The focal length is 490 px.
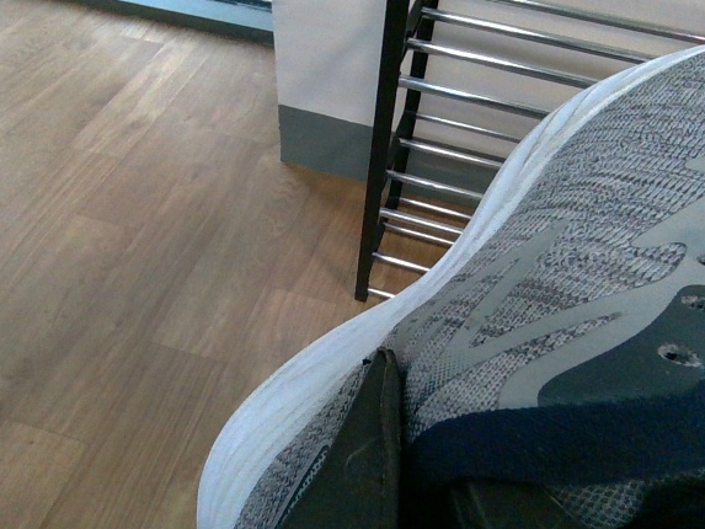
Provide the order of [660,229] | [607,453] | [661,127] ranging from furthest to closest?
[661,127] > [660,229] > [607,453]

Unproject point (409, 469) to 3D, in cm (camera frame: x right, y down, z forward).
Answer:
(0.8, 2.9, 7.1)

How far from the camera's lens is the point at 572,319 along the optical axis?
0.076 metres

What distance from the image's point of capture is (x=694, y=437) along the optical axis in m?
0.061

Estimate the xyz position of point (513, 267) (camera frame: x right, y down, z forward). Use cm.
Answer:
(3.2, 0.1, 9.7)

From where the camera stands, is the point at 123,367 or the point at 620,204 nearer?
the point at 620,204

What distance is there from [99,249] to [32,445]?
30.5cm

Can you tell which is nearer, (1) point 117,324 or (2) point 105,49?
(1) point 117,324

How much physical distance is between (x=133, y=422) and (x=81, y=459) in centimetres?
6.7

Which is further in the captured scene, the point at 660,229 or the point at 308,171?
the point at 308,171

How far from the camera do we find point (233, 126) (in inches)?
38.54

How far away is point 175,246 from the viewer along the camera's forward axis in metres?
0.786

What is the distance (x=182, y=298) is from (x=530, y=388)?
0.715m

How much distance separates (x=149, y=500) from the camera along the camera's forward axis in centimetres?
56.5

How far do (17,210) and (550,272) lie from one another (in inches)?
37.41

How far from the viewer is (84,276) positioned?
74.4 centimetres

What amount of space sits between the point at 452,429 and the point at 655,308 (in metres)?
0.037

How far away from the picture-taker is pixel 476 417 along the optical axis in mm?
68

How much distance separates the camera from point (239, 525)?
0.099m

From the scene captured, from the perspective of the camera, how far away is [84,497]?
56.5 cm

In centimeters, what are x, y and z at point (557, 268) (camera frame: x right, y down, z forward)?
(3.7, 0.1, 8.9)

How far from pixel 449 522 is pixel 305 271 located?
0.709m

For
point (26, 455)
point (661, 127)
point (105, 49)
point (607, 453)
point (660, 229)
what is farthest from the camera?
point (105, 49)
